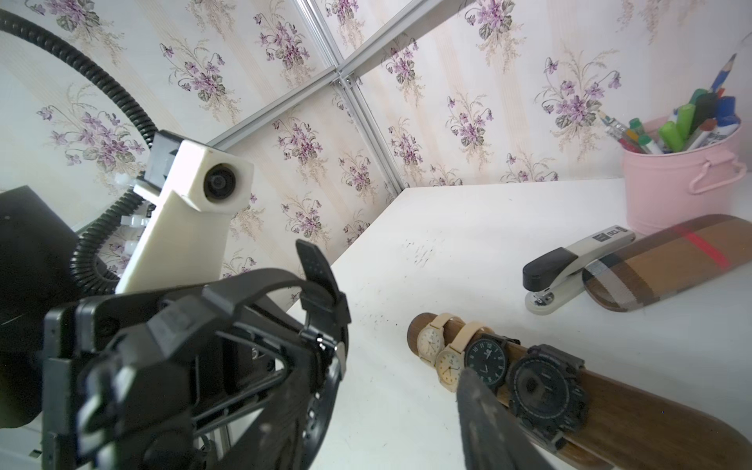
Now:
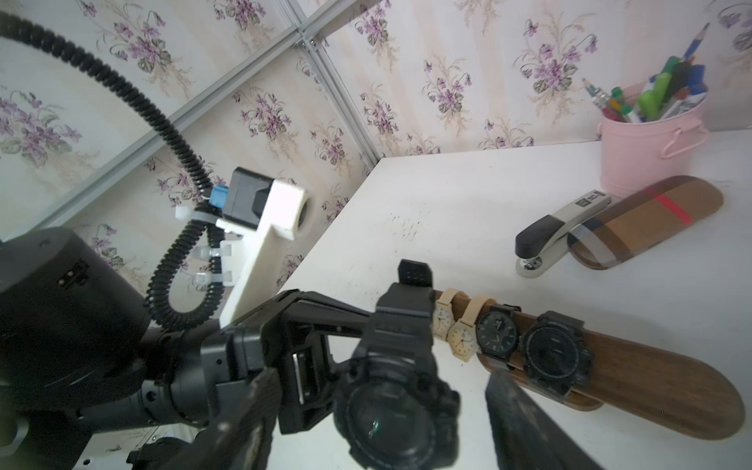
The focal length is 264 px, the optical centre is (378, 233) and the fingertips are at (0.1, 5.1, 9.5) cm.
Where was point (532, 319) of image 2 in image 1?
[523, 351]
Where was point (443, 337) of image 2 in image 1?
[432, 363]
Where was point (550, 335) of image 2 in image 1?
[540, 369]
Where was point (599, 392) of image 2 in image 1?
[594, 444]
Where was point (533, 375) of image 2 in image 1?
[518, 412]
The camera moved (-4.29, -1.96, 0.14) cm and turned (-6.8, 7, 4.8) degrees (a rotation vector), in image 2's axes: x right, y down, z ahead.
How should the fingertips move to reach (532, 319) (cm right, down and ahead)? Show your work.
In image 1: (523, 351)
Lens distortion: small
Corrected for the turn = (523, 351) rotated by (6.8, -7, -4.8) degrees = (486, 300)
Parallax in x = 486 - 532 = -46 px
Pixels from centre = 486 - 378 = 108 px
Depth = (focal length · move right - pixels from centre · move ahead) / parallax = (264 · (-4.29) - 108 · 0.14) / (-46) = (-1132.56 - 15.12) / (-46) = -1147.68 / (-46) = 24.9 cm
Right of the camera ≈ 14.5 cm
Down from the camera ≈ 7.6 cm
Offset = (right, down, depth) - fingertips = (14.5, 7.6, 24.9) - (0.1, 5.1, 9.5) = (14.4, 2.5, 15.4) cm
If I closed now, would that point be between the fingertips? no
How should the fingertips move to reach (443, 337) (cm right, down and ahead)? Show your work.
In image 1: (432, 363)
Lens distortion: small
Corrected for the turn = (432, 363) rotated by (6.8, -7, -4.8) degrees = (406, 321)
Parallax in x = 406 - 443 = -37 px
Pixels from centre = 406 - 378 = 28 px
Depth = (focal length · move right - pixels from centre · move ahead) / parallax = (264 · (-4.29) - 28 · 0.14) / (-37) = (-1132.56 - 3.92) / (-37) = -1136.48 / (-37) = 30.7 cm
Right of the camera ≈ 7.6 cm
Down from the camera ≈ 11.4 cm
Offset = (right, down, depth) - fingertips = (7.6, 11.4, 30.7) - (0.1, 5.1, 9.5) = (7.5, 6.3, 21.2) cm
If I closed now, would that point be between the fingertips? no
